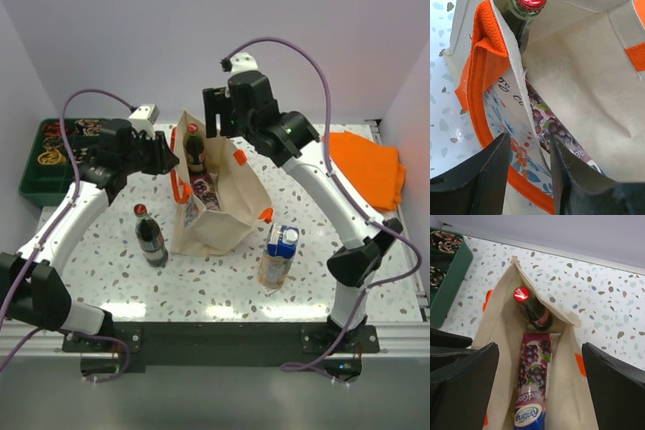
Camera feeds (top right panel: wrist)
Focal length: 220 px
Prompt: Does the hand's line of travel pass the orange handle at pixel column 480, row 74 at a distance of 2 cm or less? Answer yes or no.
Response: no

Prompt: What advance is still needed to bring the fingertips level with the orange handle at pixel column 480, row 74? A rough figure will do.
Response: 4 cm from the fingertips.

